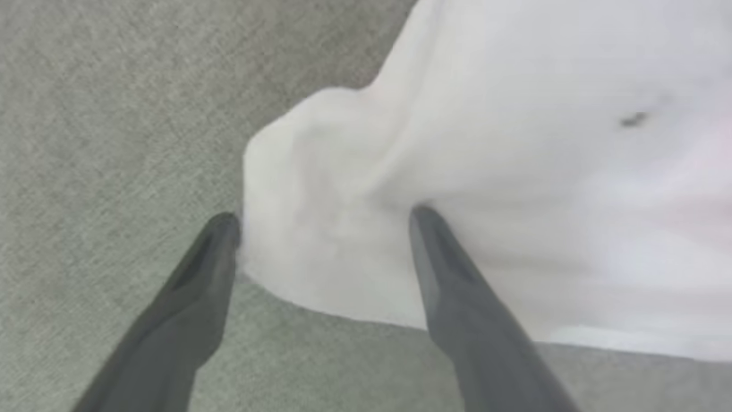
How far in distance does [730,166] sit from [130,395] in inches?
4.94

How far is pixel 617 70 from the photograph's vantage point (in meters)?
0.09

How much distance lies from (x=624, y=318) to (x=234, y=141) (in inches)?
4.09

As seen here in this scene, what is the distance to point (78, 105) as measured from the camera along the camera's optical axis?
10.8 cm

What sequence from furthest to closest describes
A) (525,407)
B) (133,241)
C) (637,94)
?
(133,241) > (637,94) > (525,407)

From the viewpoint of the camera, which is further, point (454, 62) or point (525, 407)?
point (454, 62)

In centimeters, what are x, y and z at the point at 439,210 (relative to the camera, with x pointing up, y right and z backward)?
(-0.1, 1.7, -10.6)

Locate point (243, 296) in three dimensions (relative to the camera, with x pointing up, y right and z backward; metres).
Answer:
(-0.024, -0.032, -0.114)

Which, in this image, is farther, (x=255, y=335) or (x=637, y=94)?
(x=255, y=335)

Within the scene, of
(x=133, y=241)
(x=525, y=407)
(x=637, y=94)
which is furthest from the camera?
(x=133, y=241)

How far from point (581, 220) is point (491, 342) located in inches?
1.84

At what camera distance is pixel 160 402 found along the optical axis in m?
0.07

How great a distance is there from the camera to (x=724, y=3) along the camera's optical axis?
0.09 m

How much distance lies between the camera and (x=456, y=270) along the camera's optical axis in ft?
0.28

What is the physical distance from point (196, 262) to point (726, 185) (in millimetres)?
116

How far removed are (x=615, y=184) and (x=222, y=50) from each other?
96 millimetres

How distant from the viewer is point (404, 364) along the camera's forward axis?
11.4cm

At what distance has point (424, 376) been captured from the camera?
114 mm

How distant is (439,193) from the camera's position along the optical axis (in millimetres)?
104

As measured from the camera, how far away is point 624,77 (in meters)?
0.09

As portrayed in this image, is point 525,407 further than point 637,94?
No

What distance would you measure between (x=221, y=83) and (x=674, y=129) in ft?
0.34

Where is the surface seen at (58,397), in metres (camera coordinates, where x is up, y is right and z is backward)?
(-0.059, -0.094, -0.129)
